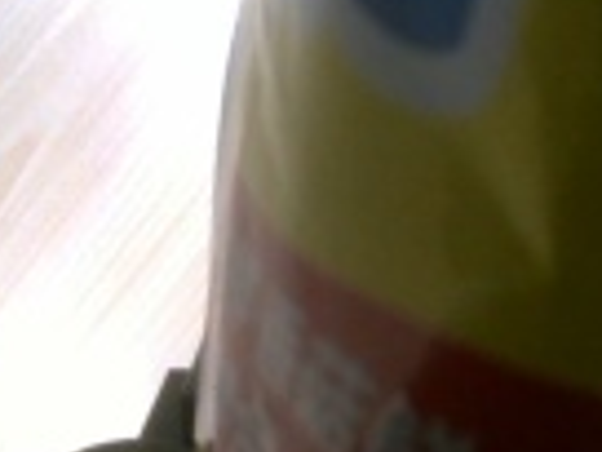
> Estimate the camera's range to the point at x=117, y=361.
41.2 cm
> Depth reading at the point at x=55, y=219?
32.1 cm
> For this image, is the camera closer to the point at x=157, y=356 or not, when compared with the point at x=117, y=276?
no
